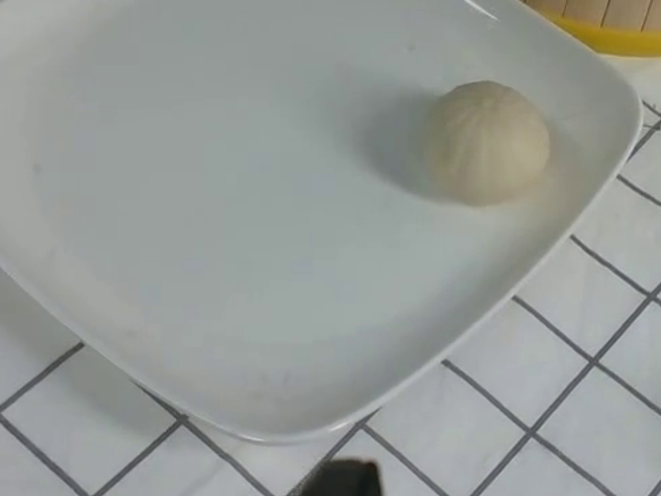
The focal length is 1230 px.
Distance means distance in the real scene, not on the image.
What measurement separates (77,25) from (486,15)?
0.177m

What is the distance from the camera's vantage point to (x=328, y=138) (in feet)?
1.693

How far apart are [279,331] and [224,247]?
0.044 metres

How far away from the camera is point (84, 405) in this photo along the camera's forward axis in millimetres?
450

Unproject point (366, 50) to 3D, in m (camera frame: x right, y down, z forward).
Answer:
(0.016, -0.087, 0.542)

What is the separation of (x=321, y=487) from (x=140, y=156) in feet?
1.351

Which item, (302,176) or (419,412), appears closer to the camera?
(419,412)

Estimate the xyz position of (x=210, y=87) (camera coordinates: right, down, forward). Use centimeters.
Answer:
(-5.0, -6.8, 52.9)

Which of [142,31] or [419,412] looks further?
[142,31]

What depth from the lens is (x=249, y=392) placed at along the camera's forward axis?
0.449 metres

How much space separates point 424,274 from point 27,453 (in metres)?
0.156

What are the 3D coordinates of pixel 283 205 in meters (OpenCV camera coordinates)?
(-0.018, -0.017, 0.497)

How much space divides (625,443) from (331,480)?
35.5 centimetres

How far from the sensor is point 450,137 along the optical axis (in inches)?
18.79

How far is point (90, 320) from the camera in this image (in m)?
0.463

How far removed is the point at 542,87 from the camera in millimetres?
530

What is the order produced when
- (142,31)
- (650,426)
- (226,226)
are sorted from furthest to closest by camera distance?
(142,31)
(226,226)
(650,426)

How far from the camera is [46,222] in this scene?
0.489 meters

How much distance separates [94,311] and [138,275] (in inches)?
0.85

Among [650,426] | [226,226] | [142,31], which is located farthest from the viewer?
[142,31]

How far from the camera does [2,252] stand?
469 mm

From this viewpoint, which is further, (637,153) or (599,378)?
(637,153)

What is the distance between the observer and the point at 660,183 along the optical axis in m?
0.513
